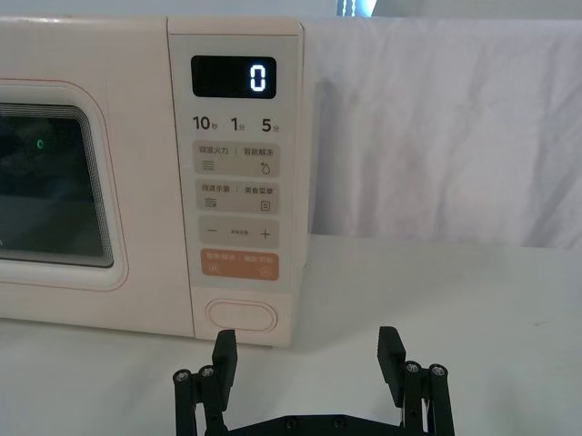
So how long's the button? Tell me briefly.
About 6cm, I think.
Give the true size of the orange key along its longest axis. Tell me briefly.
Roughly 6cm at its longest.
Tell me the distance between the orange key seen at (241, 265) and the button seen at (241, 315). Tell me briefly.
Estimated: 5cm.
How far is the button from me, looking through this camera? Tell me briefly.
Roughly 29cm.
